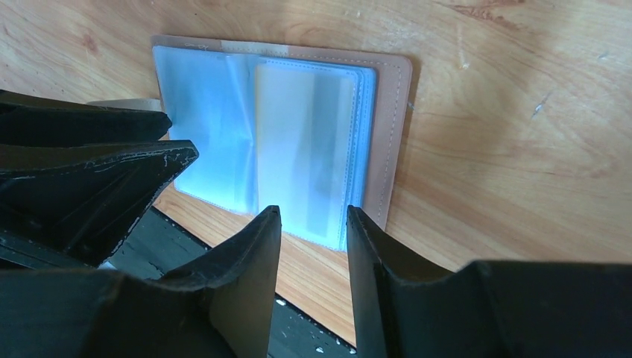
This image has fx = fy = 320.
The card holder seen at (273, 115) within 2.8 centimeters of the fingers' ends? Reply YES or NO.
NO.
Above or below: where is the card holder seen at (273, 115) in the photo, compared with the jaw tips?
Above.
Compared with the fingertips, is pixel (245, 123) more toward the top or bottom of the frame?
Top.
